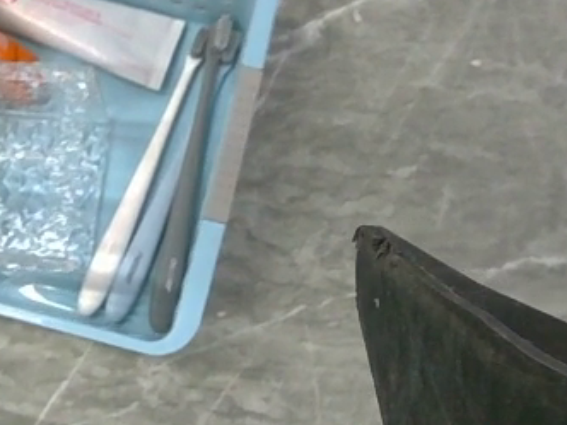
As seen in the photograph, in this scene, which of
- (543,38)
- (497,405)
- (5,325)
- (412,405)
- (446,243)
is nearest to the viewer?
(497,405)

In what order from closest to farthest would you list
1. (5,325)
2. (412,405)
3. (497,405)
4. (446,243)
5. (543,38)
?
1. (497,405)
2. (412,405)
3. (5,325)
4. (446,243)
5. (543,38)

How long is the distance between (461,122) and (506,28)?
0.071 metres

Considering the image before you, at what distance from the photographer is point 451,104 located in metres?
0.464

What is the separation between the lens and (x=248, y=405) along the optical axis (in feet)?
1.352

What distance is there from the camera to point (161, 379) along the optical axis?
0.408 m

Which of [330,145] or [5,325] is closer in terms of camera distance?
[5,325]

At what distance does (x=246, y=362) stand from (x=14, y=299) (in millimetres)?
132

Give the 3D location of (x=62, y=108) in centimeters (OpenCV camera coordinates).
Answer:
(-12.8, -6.0, 41.1)

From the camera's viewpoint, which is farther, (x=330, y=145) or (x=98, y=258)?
(x=330, y=145)

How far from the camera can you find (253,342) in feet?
1.376

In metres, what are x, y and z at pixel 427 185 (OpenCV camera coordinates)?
(0.082, -0.017, 0.451)

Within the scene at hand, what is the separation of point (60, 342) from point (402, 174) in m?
0.219

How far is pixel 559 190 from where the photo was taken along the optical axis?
0.461m

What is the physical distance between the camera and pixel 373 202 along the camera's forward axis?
1.461 ft

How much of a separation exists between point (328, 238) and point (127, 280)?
0.386ft

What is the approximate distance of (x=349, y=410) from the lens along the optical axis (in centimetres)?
41.9

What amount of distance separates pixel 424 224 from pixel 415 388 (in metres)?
0.334

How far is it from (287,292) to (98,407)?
122 mm

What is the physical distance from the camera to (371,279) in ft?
0.463

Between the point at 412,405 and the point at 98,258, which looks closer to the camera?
the point at 412,405

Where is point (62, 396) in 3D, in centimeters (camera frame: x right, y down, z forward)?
(-12.1, 10.1, 39.9)

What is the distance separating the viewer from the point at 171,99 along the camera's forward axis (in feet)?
1.417
